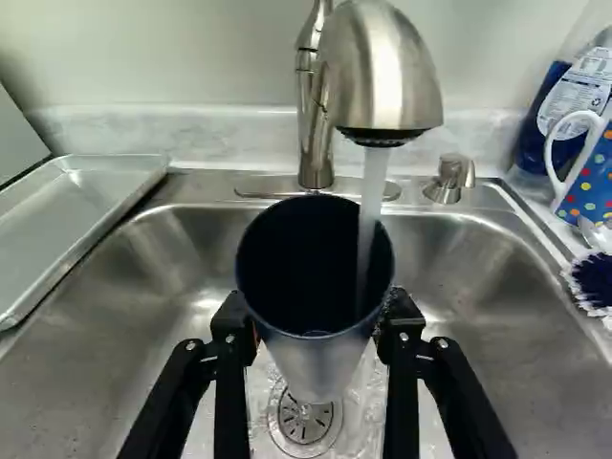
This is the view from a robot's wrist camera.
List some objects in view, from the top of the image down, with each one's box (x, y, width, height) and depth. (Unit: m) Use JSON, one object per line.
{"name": "metal faucet", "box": [296, 0, 147, 189], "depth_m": 0.095}
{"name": "metal faucet", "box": [423, 153, 52, 51], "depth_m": 0.313}
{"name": "stainless steel sink", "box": [0, 171, 612, 288], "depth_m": 0.251}
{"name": "metal sink strainer", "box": [268, 378, 74, 81], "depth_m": 0.327}

